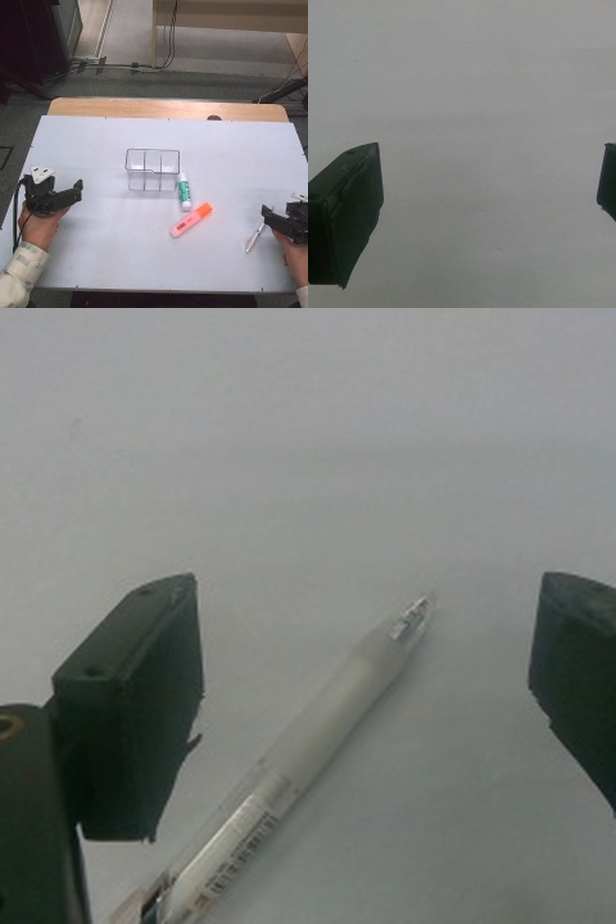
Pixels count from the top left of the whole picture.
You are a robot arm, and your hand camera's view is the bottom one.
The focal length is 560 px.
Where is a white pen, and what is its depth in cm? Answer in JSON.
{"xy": [298, 758], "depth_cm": 12.6}
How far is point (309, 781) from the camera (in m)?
0.12
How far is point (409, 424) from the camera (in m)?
0.17
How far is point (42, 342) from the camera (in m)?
0.20
